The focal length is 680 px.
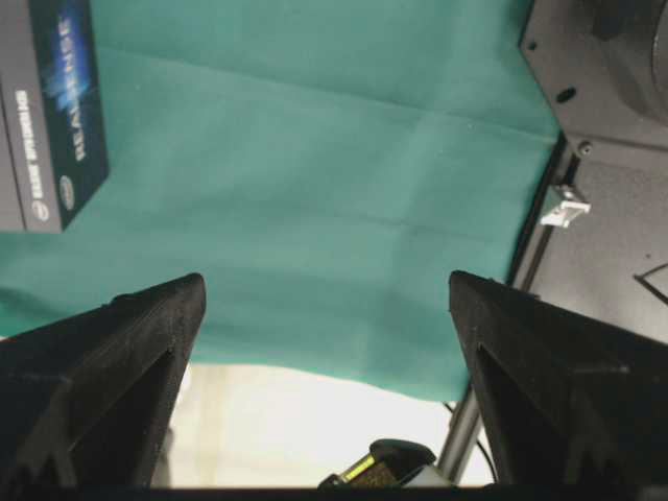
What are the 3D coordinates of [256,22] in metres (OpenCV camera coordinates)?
(-0.045, -0.149, 0.421)

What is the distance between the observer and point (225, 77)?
43.7 cm

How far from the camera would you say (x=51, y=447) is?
8.7 centimetres

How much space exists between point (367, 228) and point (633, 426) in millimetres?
422

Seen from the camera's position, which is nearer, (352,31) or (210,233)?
(352,31)

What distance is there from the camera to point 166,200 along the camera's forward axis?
48.4 centimetres

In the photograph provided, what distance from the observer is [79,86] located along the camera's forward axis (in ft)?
1.37

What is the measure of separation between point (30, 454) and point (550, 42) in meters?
0.40

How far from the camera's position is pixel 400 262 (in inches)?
20.32

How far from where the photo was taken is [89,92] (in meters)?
0.43

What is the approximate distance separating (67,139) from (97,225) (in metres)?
0.10

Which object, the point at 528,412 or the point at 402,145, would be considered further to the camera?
the point at 402,145

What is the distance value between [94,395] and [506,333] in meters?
0.07

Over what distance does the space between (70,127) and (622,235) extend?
1.272ft

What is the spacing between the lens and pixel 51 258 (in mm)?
507

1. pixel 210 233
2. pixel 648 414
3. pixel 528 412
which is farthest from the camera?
pixel 210 233

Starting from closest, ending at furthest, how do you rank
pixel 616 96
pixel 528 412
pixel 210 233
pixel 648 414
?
pixel 648 414
pixel 528 412
pixel 616 96
pixel 210 233

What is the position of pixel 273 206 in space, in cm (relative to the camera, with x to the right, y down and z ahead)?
(-4.0, -4.0, 48.8)

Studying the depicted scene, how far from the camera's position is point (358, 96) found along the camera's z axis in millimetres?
447

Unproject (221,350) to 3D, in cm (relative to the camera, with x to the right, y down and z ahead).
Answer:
(-8.8, 7.2, 55.4)

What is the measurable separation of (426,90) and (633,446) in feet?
1.28

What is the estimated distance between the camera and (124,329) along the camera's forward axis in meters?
0.11

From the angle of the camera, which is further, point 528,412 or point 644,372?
point 528,412
